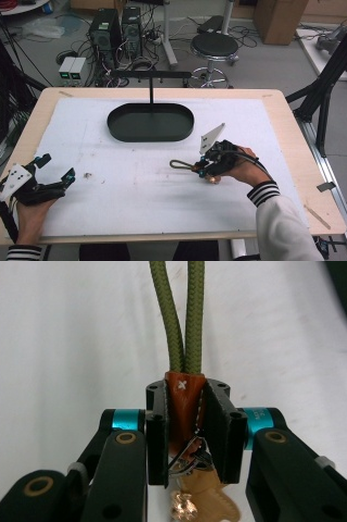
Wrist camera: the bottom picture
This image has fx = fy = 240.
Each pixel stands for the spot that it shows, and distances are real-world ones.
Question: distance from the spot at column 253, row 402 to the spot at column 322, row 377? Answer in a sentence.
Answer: The direct distance between the spot at column 253, row 402 and the spot at column 322, row 377 works out to 5.7 cm.

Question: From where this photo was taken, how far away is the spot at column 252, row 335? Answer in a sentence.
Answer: The distance from the camera to the spot at column 252, row 335 comes out to 18.4 cm.

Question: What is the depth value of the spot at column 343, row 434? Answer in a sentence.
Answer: Judging by eye, the spot at column 343, row 434 is 16.9 cm from the camera.

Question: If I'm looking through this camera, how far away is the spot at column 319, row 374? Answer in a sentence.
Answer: From where the picture was taken, the spot at column 319, row 374 is about 18.0 cm away.

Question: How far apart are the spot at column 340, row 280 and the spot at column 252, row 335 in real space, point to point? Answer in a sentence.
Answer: The spot at column 340, row 280 and the spot at column 252, row 335 are 7.4 cm apart.

